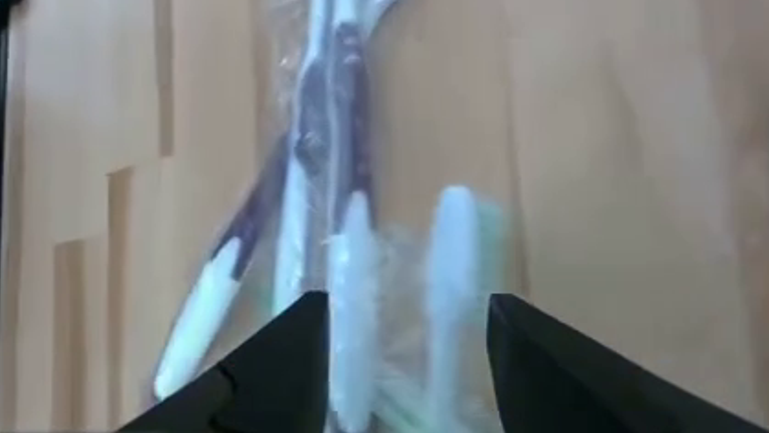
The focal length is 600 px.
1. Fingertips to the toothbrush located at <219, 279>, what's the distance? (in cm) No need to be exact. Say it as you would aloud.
ten centimetres
